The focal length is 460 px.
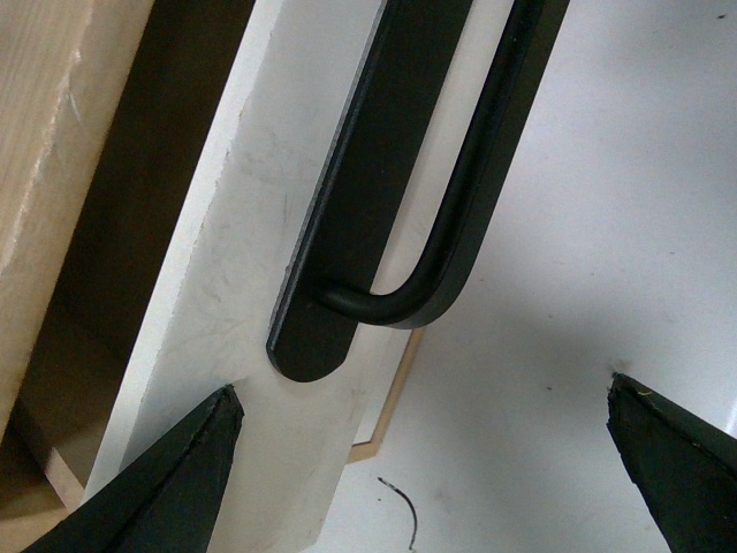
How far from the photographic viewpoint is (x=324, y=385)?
0.122m

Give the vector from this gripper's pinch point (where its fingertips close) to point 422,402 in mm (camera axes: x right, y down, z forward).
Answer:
(22, 47, 162)

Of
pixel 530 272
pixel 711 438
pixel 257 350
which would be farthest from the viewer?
pixel 530 272

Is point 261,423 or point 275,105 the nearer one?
point 275,105

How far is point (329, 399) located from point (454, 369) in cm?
14.3

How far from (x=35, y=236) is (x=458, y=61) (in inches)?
4.34

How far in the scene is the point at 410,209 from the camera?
124 millimetres

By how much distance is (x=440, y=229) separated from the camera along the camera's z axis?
0.285 ft

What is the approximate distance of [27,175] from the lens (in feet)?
0.333

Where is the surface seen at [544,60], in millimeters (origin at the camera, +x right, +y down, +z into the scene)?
(36, -46, 93)

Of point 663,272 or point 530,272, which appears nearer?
point 663,272

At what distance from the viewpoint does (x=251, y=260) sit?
9.5 cm

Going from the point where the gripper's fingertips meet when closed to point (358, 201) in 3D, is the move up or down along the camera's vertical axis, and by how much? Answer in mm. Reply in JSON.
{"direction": "up", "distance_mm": 40}

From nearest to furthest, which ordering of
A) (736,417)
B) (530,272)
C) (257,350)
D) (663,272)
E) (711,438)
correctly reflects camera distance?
1. (711,438)
2. (257,350)
3. (736,417)
4. (663,272)
5. (530,272)

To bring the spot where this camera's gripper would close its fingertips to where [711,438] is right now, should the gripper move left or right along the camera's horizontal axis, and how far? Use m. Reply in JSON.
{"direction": "right", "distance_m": 0.050}

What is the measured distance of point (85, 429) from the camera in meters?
0.150

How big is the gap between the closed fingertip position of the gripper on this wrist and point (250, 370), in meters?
0.036

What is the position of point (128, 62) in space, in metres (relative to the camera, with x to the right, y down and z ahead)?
(-0.055, -0.051, 0.105)

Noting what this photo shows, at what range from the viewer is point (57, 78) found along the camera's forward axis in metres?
0.101

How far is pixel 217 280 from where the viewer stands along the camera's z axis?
0.091 metres

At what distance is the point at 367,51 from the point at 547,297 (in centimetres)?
17.5

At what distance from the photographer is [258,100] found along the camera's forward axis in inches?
3.41

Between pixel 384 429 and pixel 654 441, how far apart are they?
195 millimetres

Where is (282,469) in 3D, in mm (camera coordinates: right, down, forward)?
(-23, 50, 122)

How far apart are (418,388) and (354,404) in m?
0.136

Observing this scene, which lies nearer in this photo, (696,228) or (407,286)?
(407,286)

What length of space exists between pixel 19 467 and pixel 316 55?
0.144 meters
